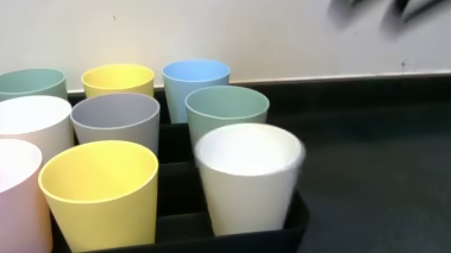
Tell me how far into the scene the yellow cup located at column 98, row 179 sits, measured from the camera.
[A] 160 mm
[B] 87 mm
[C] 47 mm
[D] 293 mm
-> [D]
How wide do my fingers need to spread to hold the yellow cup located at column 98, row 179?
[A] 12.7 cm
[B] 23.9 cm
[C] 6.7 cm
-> [C]
